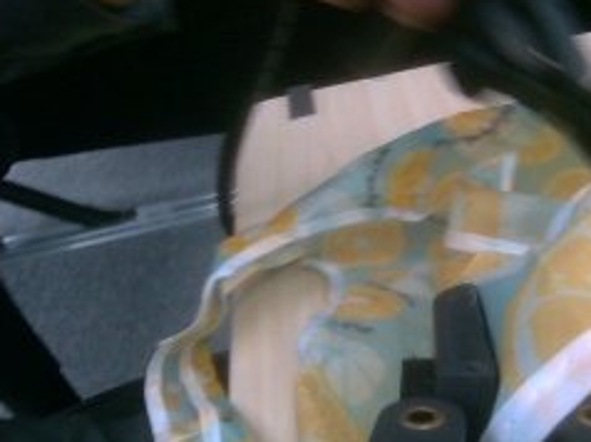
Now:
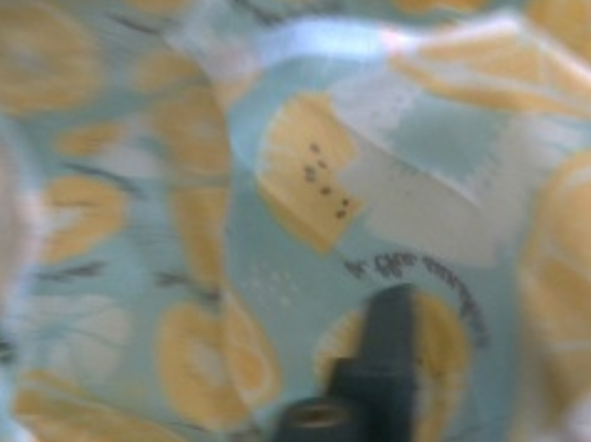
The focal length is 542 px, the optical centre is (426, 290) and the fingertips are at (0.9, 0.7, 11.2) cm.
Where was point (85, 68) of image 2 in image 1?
[397, 247]
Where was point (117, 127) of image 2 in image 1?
[408, 271]
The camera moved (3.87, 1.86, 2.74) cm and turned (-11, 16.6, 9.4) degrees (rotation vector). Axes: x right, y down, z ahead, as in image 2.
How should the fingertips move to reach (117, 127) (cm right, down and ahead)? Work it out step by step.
In image 1: (408, 271)
Lens distortion: small
With the camera's turn undone = (408, 271) rotated by (11, -16.6, -9.4) degrees = (230, 178)
Disparity in x = 230 - 117 = 113 px
Pixels from centre = 230 - 426 = -196 px
Depth = (focal length * move right - pixels from centre * move ahead) / disparity = (542 * 3.87 - (-196) * 2.74) / 113 = (2097.54 - (-537.04)) / 113 = 2634.58 / 113 = 23.3 cm
Right of the camera = (x - centre x) * depth / focal length = (117 - 426) * 23.3 / 542 = -13.3 cm
Down from the camera = (y - centre y) * depth / focal length = (127 - 290) * 23.3 / 542 = -7.0 cm
From the fingertips = (right, down, depth) - fingertips = (-13.3, -7.0, 23.3) - (0.9, 0.7, 11.2) = (-14.2, -7.7, 12.1) cm
Between the fingers? no
